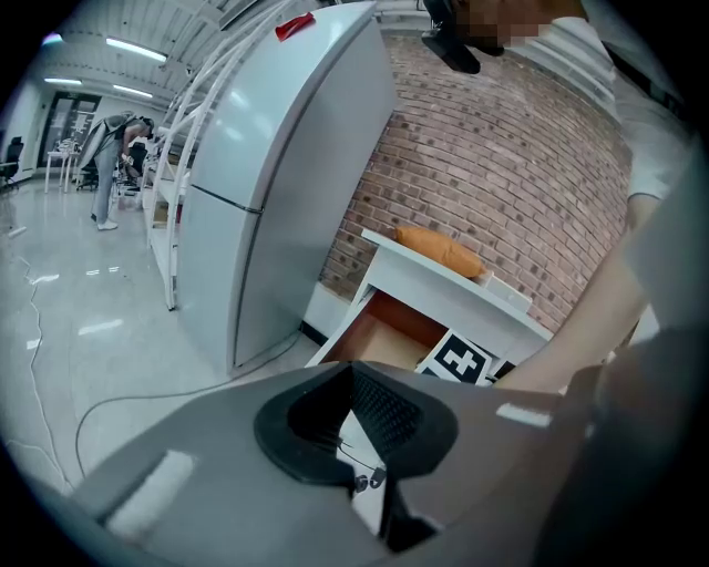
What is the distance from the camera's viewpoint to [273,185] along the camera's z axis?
37.5 centimetres

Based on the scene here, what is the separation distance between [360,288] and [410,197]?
0.649 metres

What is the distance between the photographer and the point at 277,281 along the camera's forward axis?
23.92 inches

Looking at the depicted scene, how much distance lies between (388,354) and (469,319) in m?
0.197

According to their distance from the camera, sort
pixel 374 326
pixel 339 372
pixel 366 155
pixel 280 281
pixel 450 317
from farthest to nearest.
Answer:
1. pixel 366 155
2. pixel 280 281
3. pixel 374 326
4. pixel 450 317
5. pixel 339 372

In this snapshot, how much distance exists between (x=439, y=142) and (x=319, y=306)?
111.4cm

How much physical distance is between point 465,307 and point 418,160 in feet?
2.624

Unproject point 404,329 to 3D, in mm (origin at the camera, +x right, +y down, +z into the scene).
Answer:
(140, 128, 418)

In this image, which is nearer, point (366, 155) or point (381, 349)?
point (381, 349)

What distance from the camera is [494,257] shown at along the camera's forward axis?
2.094 ft

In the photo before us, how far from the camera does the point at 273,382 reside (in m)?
0.072

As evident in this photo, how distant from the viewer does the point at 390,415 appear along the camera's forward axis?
6.8 centimetres

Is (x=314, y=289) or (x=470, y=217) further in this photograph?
(x=314, y=289)

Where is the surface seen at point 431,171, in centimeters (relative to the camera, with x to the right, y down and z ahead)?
(39.0, -53.7, 68.3)

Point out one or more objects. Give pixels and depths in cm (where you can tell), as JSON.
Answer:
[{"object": "open drawer", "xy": [381, 336], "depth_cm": 40.4}, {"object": "tall grey refrigerator", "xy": [283, 177], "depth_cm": 38.7}, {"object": "white desk", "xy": [443, 278]}, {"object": "brick wall", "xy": [522, 166]}]

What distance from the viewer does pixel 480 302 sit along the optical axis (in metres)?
0.239

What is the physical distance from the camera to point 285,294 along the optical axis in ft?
2.308

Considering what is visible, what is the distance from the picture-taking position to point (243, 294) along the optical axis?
1.548 feet
